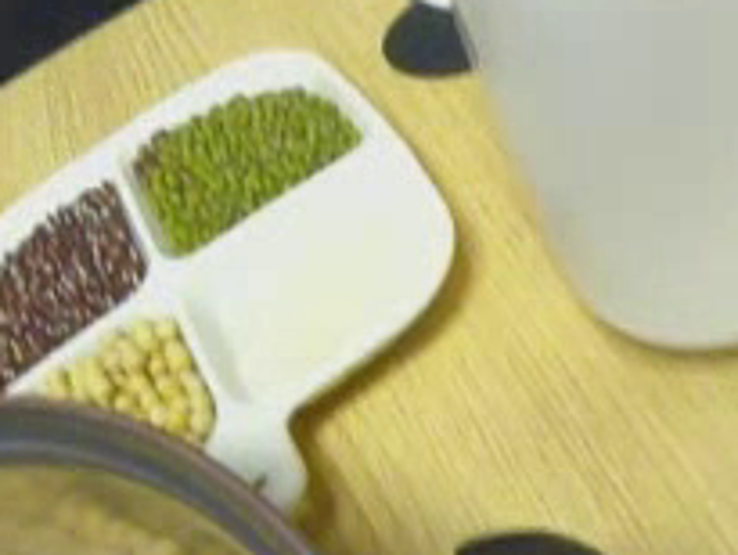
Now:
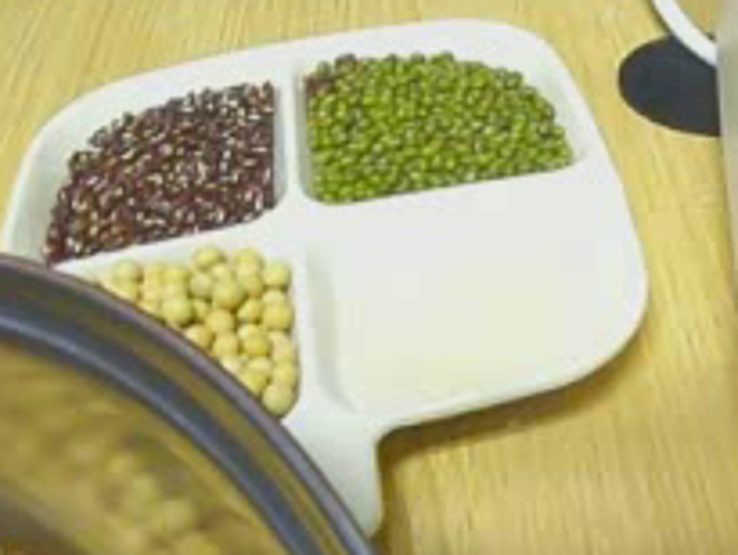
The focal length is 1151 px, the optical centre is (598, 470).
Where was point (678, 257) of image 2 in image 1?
[473, 181]
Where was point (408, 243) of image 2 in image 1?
[257, 257]
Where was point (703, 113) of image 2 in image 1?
[457, 53]
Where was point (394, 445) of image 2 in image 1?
[303, 421]
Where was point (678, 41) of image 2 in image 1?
[420, 1]
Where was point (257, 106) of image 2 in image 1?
[103, 203]
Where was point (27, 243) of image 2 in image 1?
out of view
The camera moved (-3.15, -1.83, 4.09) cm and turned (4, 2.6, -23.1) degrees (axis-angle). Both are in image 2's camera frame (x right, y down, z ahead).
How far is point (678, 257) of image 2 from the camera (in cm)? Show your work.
Match in image 1: (473, 181)
Lens distortion: too large to triangulate
Depth ≈ 27.7 cm
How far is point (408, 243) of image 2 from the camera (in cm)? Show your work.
Match in image 1: (257, 257)
Lens distortion: too large to triangulate
Depth ≈ 26.0 cm
